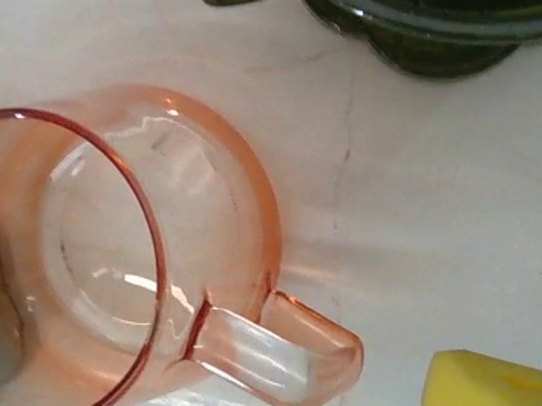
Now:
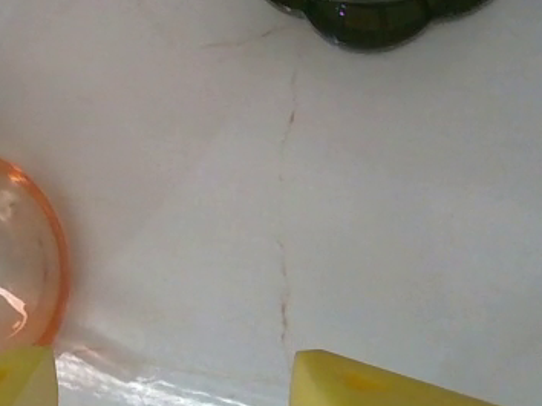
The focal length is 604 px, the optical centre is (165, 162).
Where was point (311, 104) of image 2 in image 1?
[370, 140]
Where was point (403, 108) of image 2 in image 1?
[481, 144]
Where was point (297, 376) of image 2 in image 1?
on the gripper
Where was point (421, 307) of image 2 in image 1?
hidden
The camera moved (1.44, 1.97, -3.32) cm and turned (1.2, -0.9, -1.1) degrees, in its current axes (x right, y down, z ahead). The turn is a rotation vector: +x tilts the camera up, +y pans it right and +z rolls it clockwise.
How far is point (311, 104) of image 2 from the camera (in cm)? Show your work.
In image 1: (370, 140)
Lens distortion: small
Corrected for the turn = (370, 140) rotated by (-1.2, 0.9, 1.1) degrees = (381, 157)
Shift in x = 381 − 311 = 70 px
Pixels from centre = 381 − 165 = 216 px
Depth = (focal length × move right − pixels from centre × move ahead) / shift = (604 × 1.44 − 216 × (-3.32)) / 70 = (869.76 − (-717.12)) / 70 = 1586.88 / 70 = 22.7 cm
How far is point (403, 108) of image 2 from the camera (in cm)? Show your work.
In image 1: (481, 144)
Lens distortion: small
Corrected for the turn = (481, 144) rotated by (-1.2, 0.9, 1.1) degrees = (493, 163)
Shift in x = 493 − 403 = 90 px
Pixels from centre = 493 − 165 = 328 px
Depth = (focal length × move right − pixels from centre × move ahead) / shift = (604 × 1.44 − 328 × (-3.32)) / 90 = (869.76 − (-1088.96)) / 90 = 1958.72 / 90 = 21.8 cm
